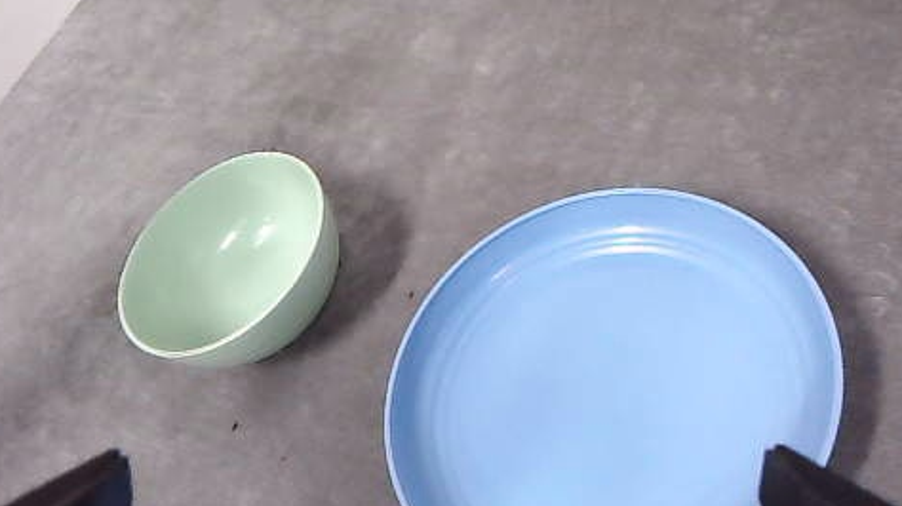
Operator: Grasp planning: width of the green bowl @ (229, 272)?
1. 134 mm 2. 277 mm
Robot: 1. 134 mm
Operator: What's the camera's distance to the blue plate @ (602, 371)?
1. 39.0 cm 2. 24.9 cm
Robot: 1. 39.0 cm
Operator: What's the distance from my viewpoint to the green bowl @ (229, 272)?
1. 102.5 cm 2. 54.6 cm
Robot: 2. 54.6 cm
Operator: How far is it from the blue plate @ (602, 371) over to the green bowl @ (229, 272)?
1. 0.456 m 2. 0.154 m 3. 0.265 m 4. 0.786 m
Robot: 3. 0.265 m
